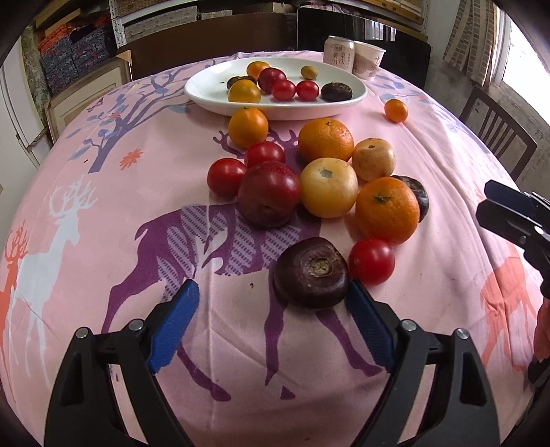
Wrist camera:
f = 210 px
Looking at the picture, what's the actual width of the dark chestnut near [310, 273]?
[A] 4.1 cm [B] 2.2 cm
A
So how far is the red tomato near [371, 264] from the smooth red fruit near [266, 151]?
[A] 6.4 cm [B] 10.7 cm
B
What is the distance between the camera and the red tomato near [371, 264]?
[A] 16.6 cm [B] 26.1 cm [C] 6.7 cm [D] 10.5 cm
D
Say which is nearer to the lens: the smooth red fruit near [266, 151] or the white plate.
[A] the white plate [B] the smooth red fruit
B
